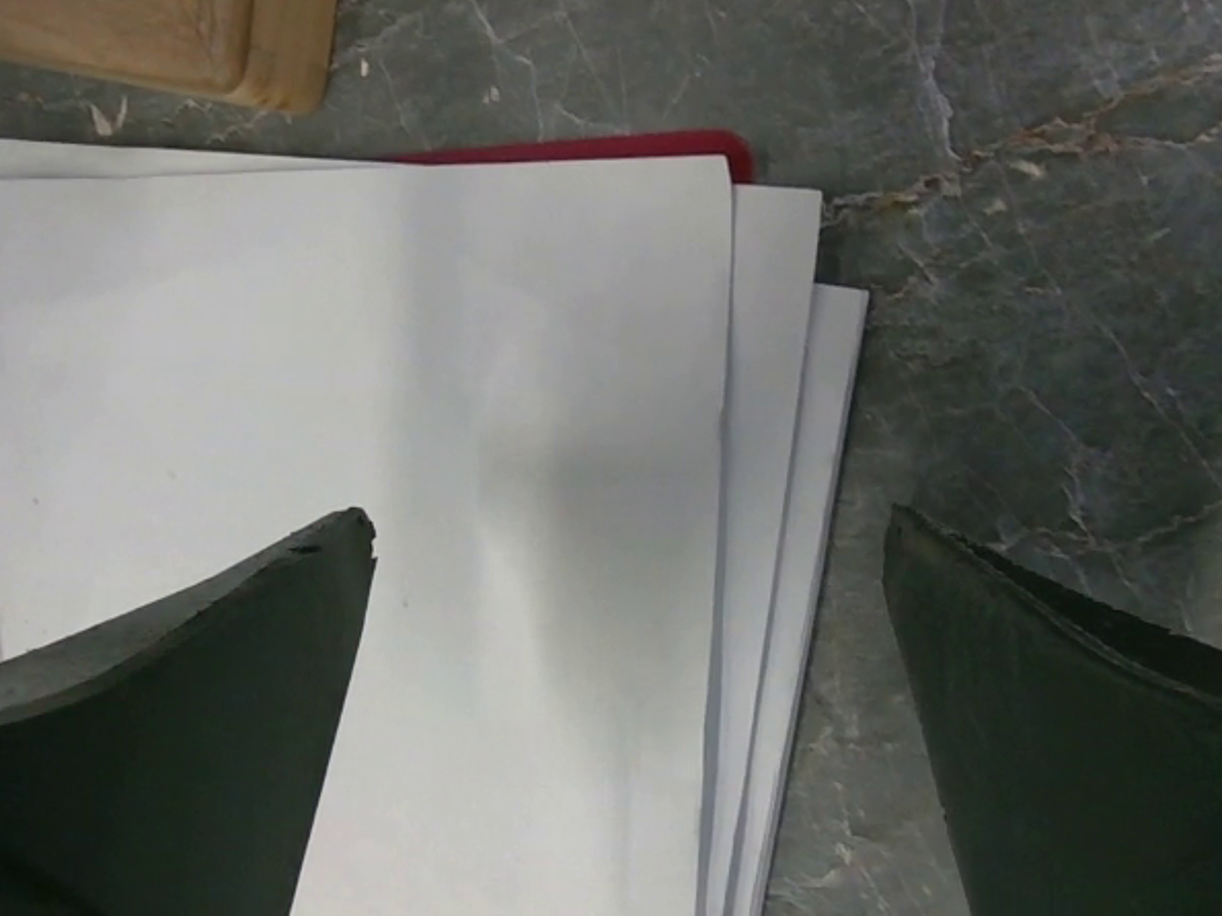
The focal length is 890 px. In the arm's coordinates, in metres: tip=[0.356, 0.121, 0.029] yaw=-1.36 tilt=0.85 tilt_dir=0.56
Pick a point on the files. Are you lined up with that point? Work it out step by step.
Files: at (383, 341)
Spot straight below the gripper: (664, 507)
Error right in the picture ≈ -0.060 m
Error up in the picture ≈ 0.030 m
Picture right, in the arm's axes = (cos(yaw), sin(yaw)) = (cos(-1.36), sin(-1.36)) = (0.209, -0.978)
Picture up, in the arm's axes = (-sin(yaw), cos(yaw)) = (0.978, 0.209)
Move = error right × picture right + error up × picture up = -0.060 × (0.209, -0.978) + 0.030 × (0.978, 0.209) = (0.017, 0.065) m
Goal = tip + move = (0.356, 0.121) + (0.017, 0.065) = (0.373, 0.186) m
Distance to move = √(0.017² + 0.065²) = 0.067 m
Lined up (within 0.02 m)? 0.067 ≥ 0.02, so no
